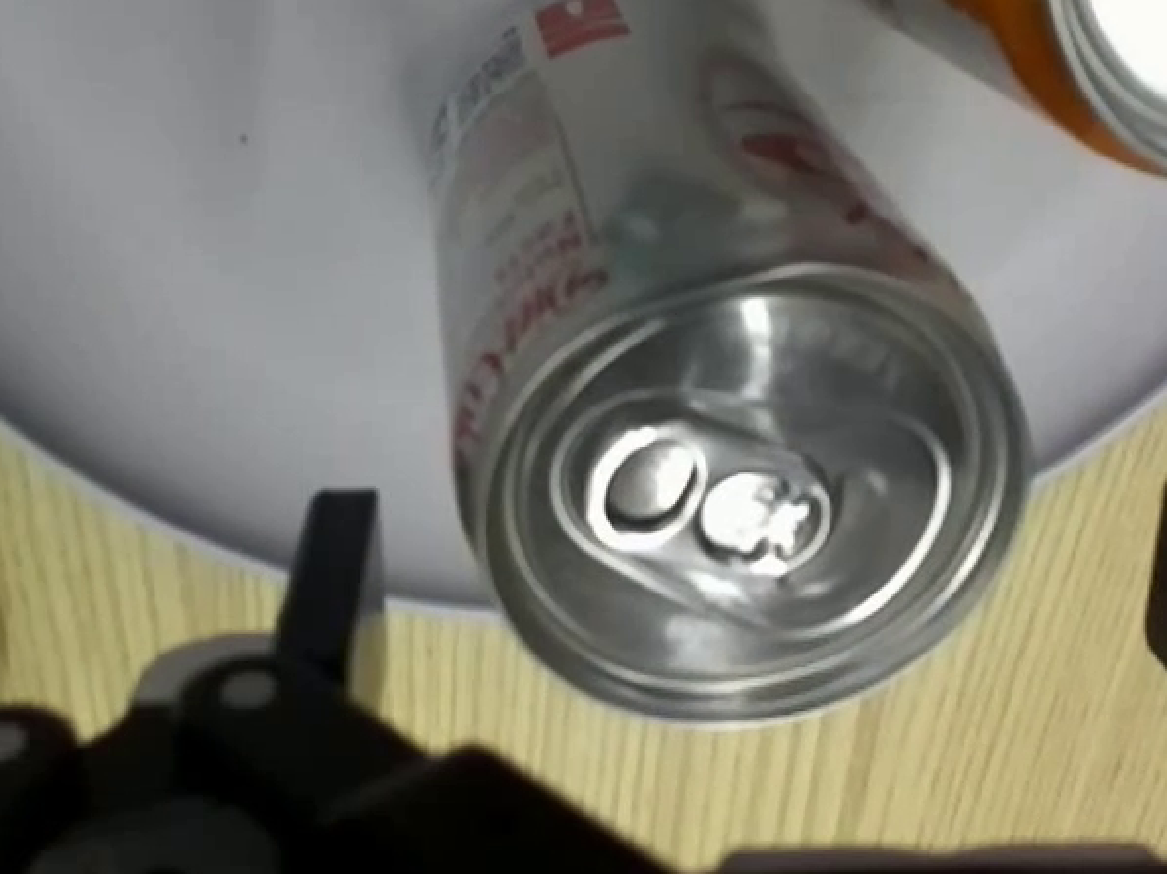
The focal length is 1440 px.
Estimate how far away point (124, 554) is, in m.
0.262
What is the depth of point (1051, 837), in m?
0.311
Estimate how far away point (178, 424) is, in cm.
24.2
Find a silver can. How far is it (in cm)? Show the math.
Position in the image: (735, 400)
Opposite edges: (467, 533), (883, 205)
Size in pixels = √((883 − 467)² + (533 − 205)²) = 530 px
Real size ≈ 5.2 cm
Distance from the camera = focal length × real size / size in pixels = 1440 × 5.2 / 530 = 14.1 cm
